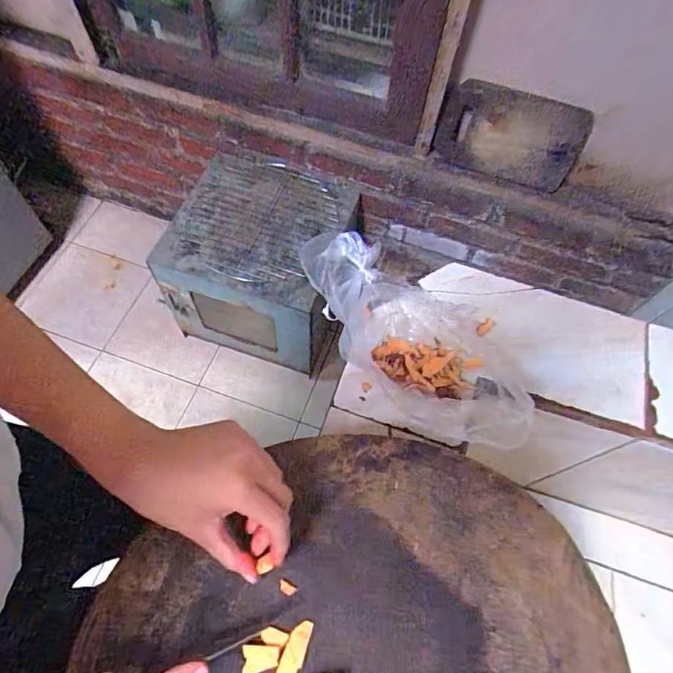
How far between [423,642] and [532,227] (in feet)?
3.411

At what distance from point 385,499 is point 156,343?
118.1 centimetres

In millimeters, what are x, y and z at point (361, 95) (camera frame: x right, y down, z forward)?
(56, -539, 1029)

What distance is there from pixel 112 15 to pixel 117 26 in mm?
23

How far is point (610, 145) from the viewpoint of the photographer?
3.266ft

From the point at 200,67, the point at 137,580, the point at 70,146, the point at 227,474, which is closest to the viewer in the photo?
the point at 227,474

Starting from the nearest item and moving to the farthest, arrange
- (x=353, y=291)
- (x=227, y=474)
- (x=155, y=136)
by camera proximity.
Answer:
(x=227, y=474) → (x=353, y=291) → (x=155, y=136)

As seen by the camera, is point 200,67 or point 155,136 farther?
point 155,136

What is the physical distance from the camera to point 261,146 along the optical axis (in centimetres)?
116.9

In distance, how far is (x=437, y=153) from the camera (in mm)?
1071

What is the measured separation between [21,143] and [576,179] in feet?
4.882

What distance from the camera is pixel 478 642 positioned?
0.317 metres

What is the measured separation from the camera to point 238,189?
45.58 inches

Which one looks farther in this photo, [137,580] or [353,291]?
[353,291]

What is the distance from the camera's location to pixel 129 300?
58.44 inches

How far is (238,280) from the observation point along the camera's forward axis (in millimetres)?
1012

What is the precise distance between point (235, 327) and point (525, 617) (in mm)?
972

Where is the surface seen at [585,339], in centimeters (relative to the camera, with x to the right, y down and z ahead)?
(27.3, 0.4, 50.5)

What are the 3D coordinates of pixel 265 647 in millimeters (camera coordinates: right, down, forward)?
(-46, 203, 300)

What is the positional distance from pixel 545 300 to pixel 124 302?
4.367 feet

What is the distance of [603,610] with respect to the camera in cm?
33.5

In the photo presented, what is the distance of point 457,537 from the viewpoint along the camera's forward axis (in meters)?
0.348

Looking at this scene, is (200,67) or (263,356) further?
(263,356)
